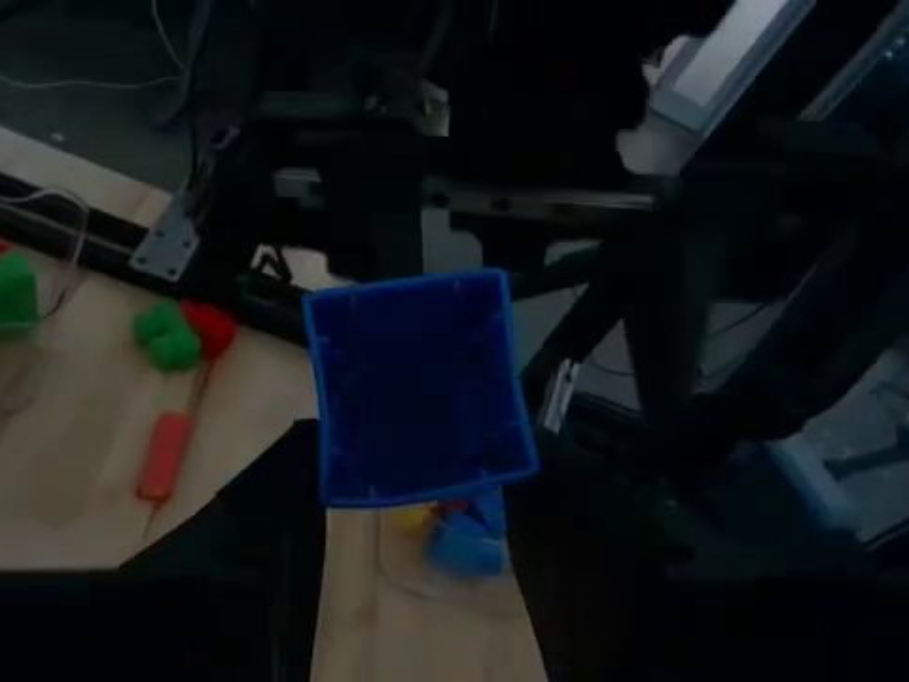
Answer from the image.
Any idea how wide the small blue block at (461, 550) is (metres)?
0.045 metres.
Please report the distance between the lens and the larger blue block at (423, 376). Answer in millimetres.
111 millimetres.
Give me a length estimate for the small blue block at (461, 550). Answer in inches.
2.5 inches.
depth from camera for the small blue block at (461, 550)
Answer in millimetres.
504 millimetres.
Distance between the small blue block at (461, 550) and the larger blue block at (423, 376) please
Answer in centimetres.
43.1 centimetres.
